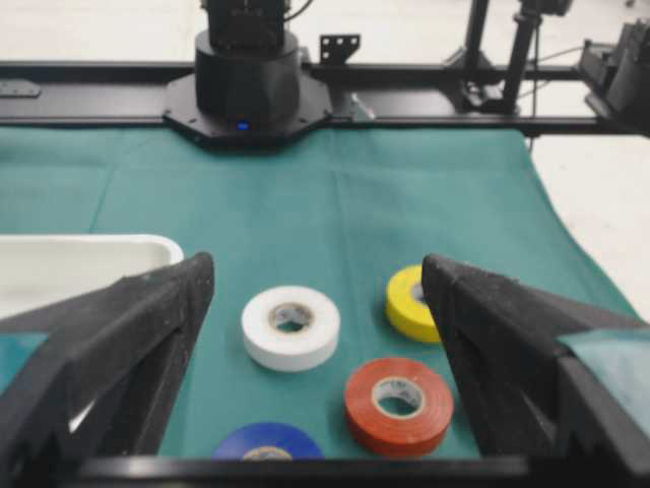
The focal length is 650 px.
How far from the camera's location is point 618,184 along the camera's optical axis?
7.341 ft

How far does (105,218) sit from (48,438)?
1.871 ft

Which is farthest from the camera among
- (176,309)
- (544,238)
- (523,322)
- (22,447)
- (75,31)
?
(75,31)

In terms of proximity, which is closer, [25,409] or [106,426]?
[25,409]

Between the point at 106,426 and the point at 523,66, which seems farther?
the point at 523,66

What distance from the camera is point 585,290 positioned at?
22.75 inches

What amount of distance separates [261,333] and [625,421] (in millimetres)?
413

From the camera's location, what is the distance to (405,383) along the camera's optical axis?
0.460m

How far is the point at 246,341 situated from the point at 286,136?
318mm

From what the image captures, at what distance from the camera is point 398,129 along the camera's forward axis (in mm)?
804

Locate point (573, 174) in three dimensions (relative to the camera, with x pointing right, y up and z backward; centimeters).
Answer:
(91.0, 22.8, -227.3)

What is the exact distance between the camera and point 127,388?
0.435 feet

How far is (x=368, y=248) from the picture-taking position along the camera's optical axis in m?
0.614

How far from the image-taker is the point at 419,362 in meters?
0.475

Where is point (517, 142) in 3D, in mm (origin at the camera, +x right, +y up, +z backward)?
(247, 118, -788)

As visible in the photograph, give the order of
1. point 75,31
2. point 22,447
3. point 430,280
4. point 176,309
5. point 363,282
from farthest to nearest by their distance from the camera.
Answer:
point 75,31 > point 363,282 > point 430,280 > point 176,309 > point 22,447

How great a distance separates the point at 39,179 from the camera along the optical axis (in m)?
0.681

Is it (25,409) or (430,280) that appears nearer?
(25,409)

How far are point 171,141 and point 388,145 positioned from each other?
0.843 feet

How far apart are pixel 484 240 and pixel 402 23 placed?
2.789m

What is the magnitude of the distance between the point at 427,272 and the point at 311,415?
312 millimetres

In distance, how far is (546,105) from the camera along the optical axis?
0.945 metres

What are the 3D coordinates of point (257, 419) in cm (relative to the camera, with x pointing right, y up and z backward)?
(-4.0, -12.6, -45.1)
